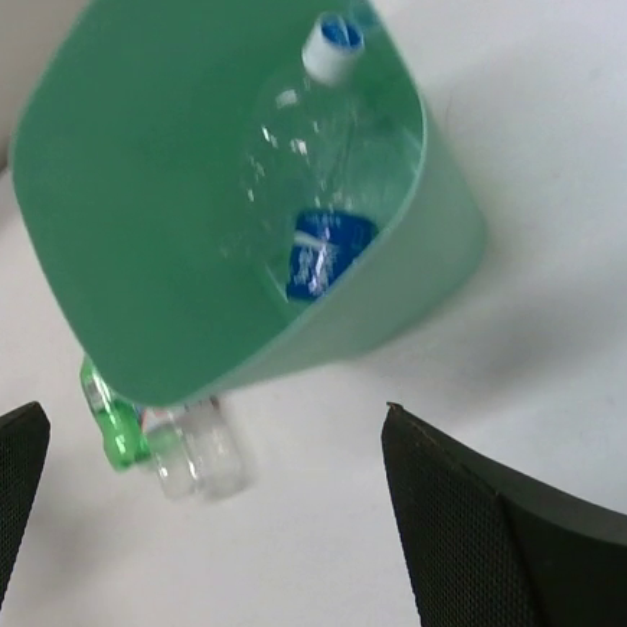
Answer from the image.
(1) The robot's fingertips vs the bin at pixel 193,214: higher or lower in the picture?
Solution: lower
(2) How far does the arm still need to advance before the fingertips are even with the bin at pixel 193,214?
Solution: 27.3 centimetres
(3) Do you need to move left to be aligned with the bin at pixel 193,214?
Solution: yes
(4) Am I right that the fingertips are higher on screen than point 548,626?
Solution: yes
